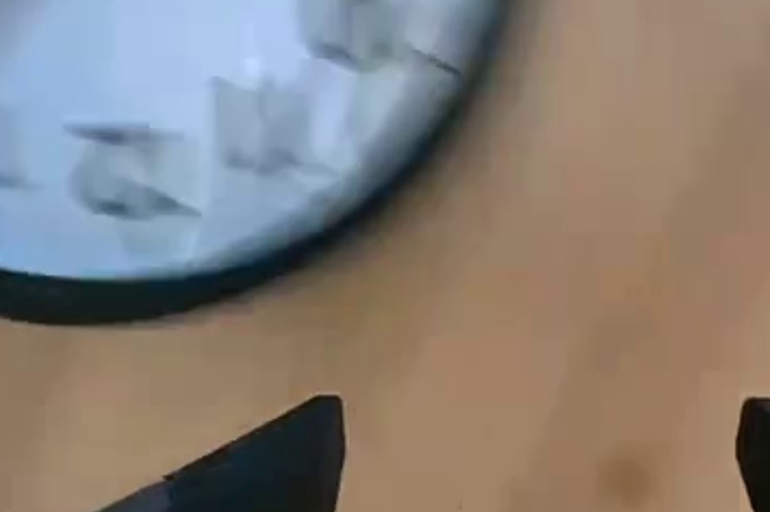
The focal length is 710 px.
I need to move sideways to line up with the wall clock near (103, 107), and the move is 10.1 cm left.
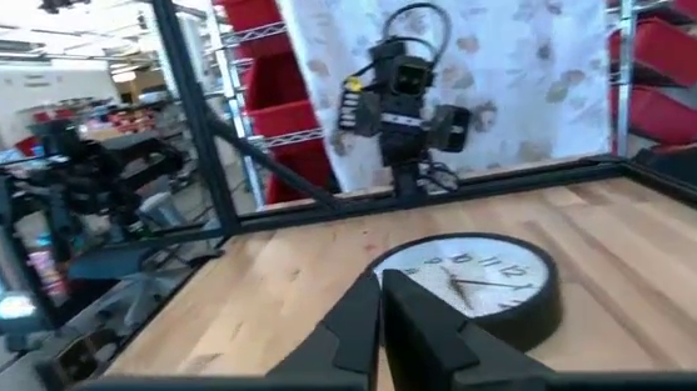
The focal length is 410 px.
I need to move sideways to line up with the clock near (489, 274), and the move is 14.6 cm right.
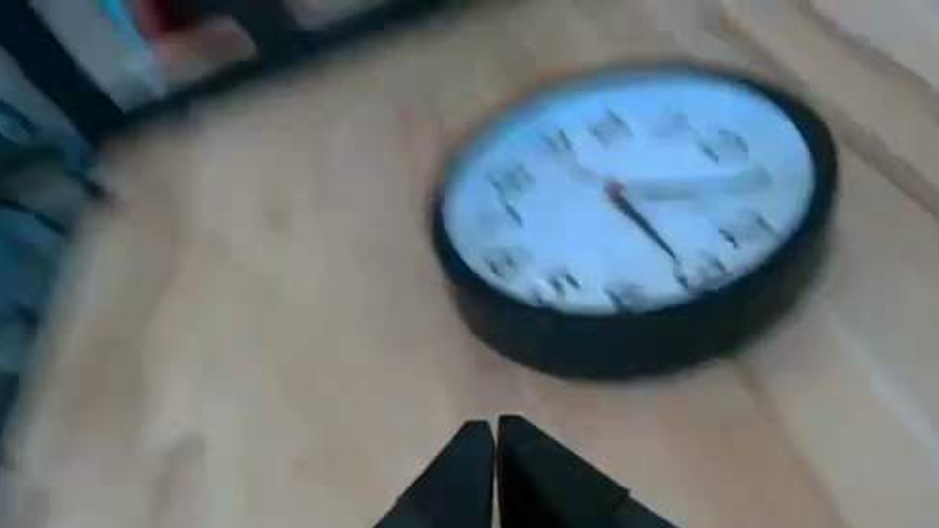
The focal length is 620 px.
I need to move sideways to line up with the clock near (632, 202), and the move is 9.3 cm right.
